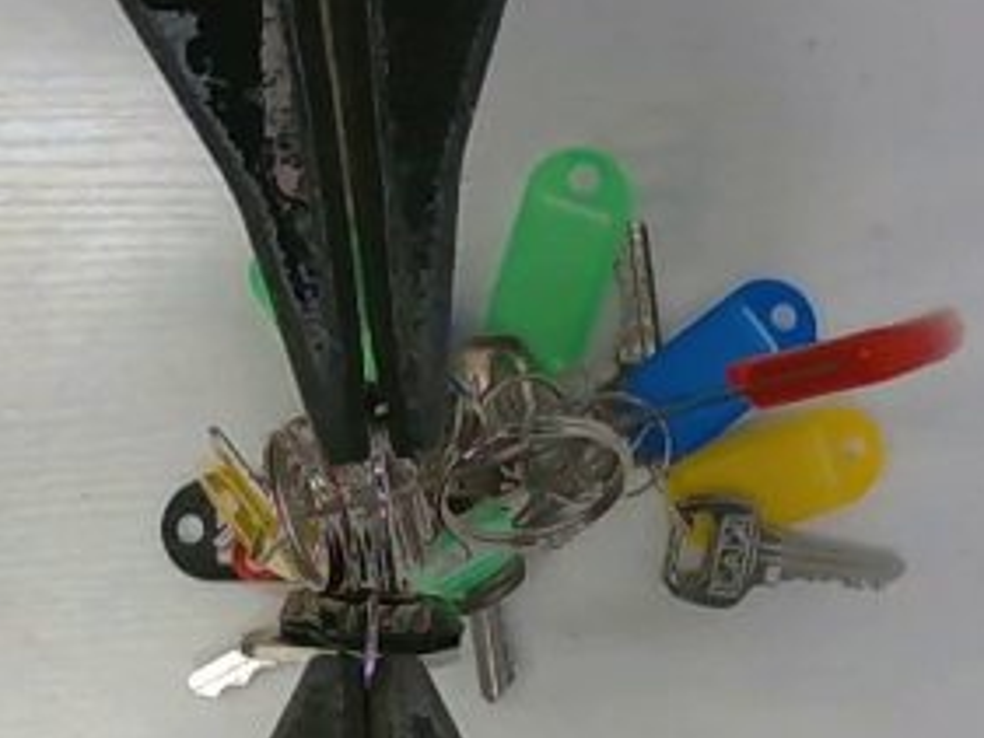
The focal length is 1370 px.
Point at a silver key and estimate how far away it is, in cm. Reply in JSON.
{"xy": [726, 554], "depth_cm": 28.8}
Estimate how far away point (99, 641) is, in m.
0.289
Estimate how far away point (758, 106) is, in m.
0.292
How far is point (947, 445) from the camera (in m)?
0.294
